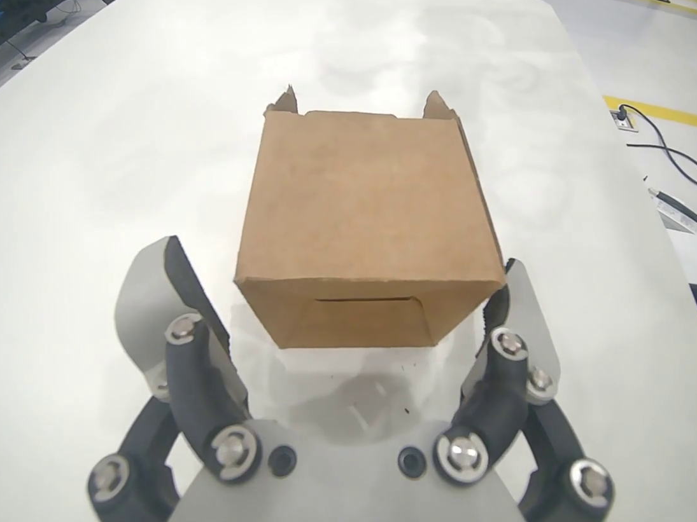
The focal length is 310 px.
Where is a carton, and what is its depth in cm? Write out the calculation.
Position in the image: (363, 193)
Edges: (240, 240), (489, 213)
Apparent span = √((489 − 240)² + (240 − 213)²) = 250 px
Physical span ≈ 8.1 cm
Distance = focal length × physical span ÷ apparent span = 310 × 8.1 ÷ 250 = 10.0 cm
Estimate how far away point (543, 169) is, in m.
0.234
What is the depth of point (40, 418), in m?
0.130
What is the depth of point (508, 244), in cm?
19.5
